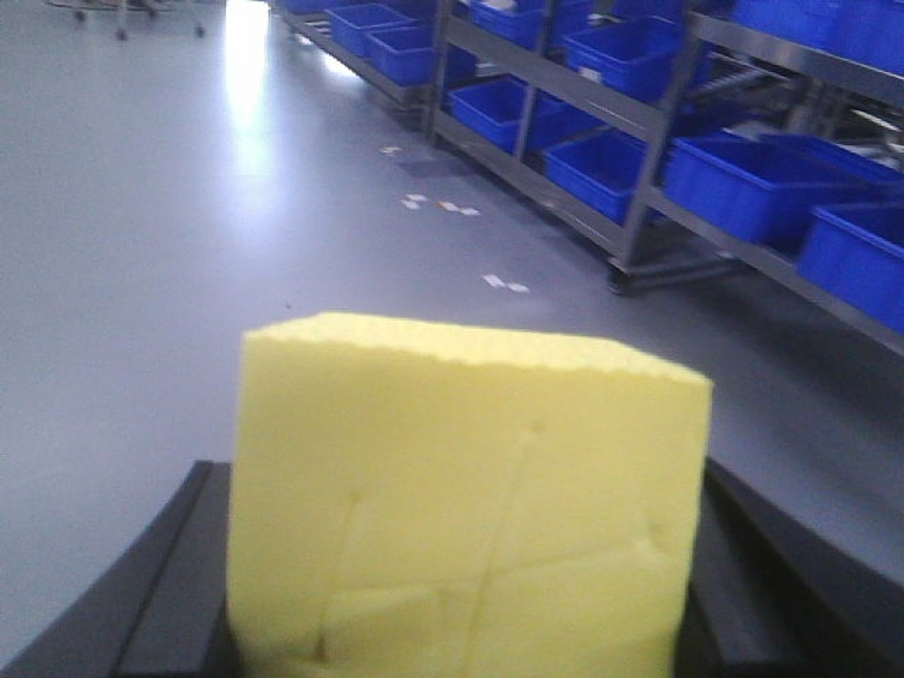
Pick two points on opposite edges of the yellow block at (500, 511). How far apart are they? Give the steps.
True size ≈ 5.8 cm
Opposite edges: (232, 490), (697, 527)
Size in the image = √((697 - 232)² + (527 - 490)²) = 466 px
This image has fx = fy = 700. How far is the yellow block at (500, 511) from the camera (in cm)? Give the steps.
Depth = focal length × true size / size in the image = 700 × 5.8 / 466 = 8.7 cm
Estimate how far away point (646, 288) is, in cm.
233.5
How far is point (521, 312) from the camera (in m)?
2.13
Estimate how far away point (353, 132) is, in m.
3.30
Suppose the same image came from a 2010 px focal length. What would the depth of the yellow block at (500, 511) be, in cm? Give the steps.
Depth = focal length × true size / size in the image = 2010 × 5.8 / 466 = 25.0 cm
